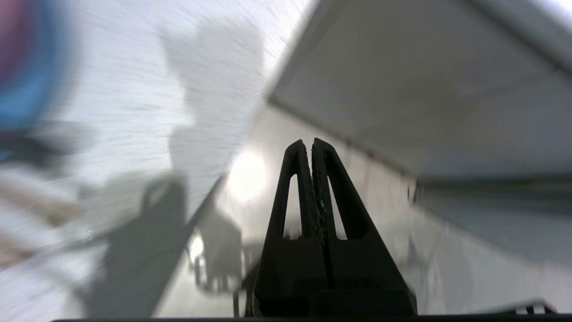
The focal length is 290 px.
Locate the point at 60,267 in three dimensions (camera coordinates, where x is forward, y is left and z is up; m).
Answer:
(0.205, 0.159, -0.073)

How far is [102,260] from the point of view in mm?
211

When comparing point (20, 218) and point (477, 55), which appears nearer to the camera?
point (20, 218)

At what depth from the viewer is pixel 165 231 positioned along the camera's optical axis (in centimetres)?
22.2

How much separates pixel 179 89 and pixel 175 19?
61 mm

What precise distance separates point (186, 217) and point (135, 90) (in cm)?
10.9

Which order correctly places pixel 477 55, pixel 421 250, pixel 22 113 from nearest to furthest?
pixel 22 113 < pixel 477 55 < pixel 421 250

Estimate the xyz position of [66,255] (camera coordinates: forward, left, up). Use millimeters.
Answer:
(206, 156, -65)

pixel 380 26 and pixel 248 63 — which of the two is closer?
pixel 248 63

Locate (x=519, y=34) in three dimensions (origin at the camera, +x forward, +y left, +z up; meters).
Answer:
(0.421, -0.343, 0.190)

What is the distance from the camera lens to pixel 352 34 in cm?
54.0

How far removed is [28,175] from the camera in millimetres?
208

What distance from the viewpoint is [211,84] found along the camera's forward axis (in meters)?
0.24

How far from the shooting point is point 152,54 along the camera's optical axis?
236 millimetres

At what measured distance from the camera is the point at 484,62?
0.48 m

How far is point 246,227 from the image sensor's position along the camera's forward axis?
42.96 inches

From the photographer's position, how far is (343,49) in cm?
59.3

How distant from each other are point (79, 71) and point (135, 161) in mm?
81

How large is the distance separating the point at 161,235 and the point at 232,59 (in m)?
0.16

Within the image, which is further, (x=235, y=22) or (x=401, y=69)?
(x=401, y=69)

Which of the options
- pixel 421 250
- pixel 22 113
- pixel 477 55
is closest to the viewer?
pixel 22 113

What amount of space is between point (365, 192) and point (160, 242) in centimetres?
106.4

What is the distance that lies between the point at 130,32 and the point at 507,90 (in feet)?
1.93
